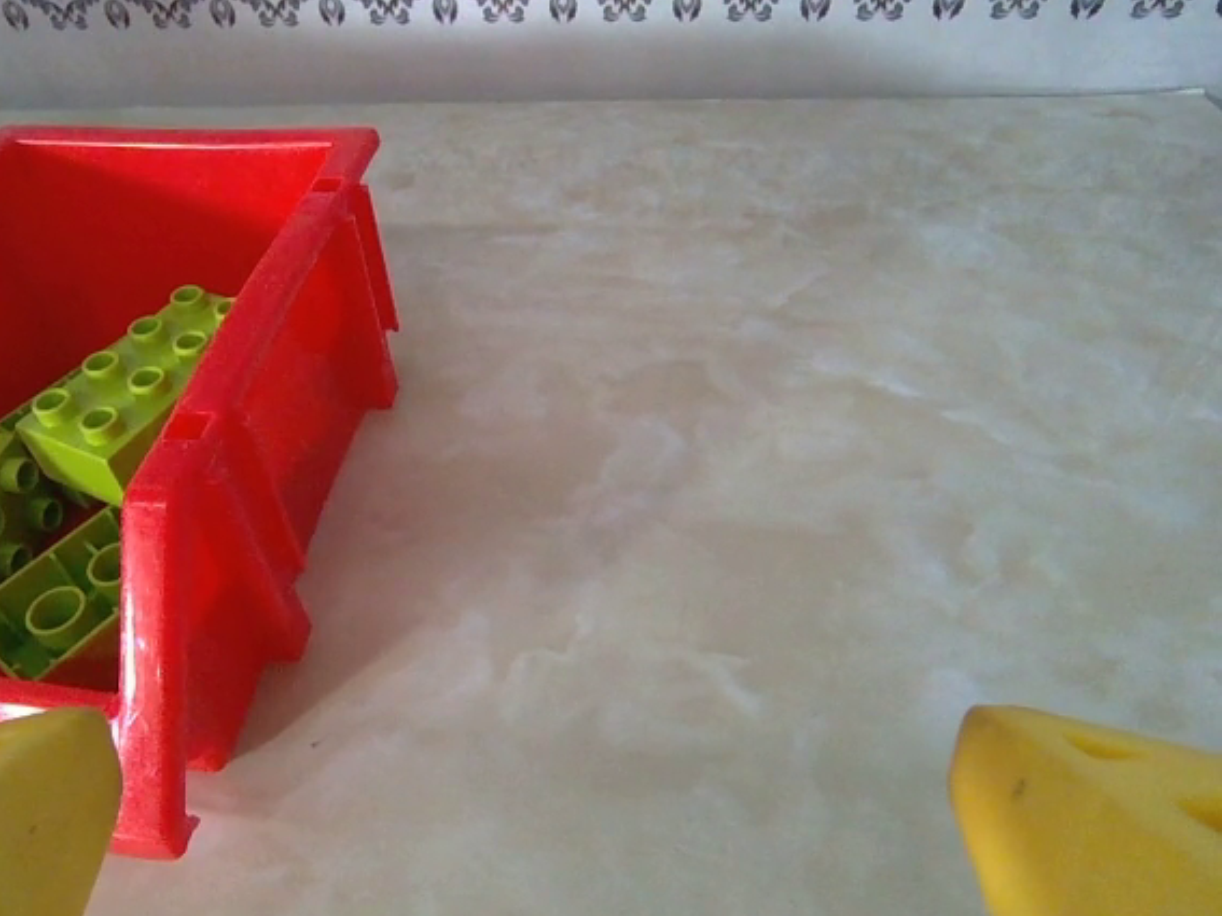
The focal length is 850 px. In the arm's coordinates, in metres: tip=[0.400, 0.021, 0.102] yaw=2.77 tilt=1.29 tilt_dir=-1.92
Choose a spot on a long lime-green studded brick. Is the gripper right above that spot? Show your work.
Long lime-green studded brick: pixel (54, 611)
Spot straight below the gripper: below the image
Gap right in the image ~ -0.116 m
Gap up in the image ~ 0.073 m
Image right, in the arm's axes = (cos(yaw), sin(yaw)) = (cos(2.77), sin(2.77)) = (-0.932, 0.363)
Image up, in the arm's axes = (-sin(yaw), cos(yaw)) = (-0.363, -0.932)
Move = gap right * image right + gap up * image up = -0.116 * (-0.932, 0.363) + 0.073 * (-0.363, -0.932) = (0.082, -0.110) m
Target = tip + move = (0.400, 0.021) + (0.082, -0.110) = (0.482, -0.089) m
Distance to move = sqrt(0.082**2 + (-0.110)**2) = 0.137 m
Lined up (within 0.02 m)? 0.137 >= 0.02, so no
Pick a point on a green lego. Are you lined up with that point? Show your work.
Green lego: pixel (93, 423)
Spot straight below the gripper: below the image
Gap right in the image ~ -0.110 m
Gap up in the image ~ 0.108 m
Image right, in the arm's axes = (cos(yaw), sin(yaw)) = (cos(2.77), sin(2.77)) = (-0.932, 0.363)
Image up, in the arm's axes = (-sin(yaw), cos(yaw)) = (-0.363, -0.932)
Move = gap right * image right + gap up * image up = -0.110 * (-0.932, 0.363) + 0.108 * (-0.363, -0.932) = (0.063, -0.141) m
Target = tip + move = (0.400, 0.021) + (0.063, -0.141) = (0.463, -0.120) m
Distance to move = sqrt(0.063**2 + (-0.141)**2) = 0.154 m
Lined up (within 0.02 m)? 0.154 >= 0.02, so no
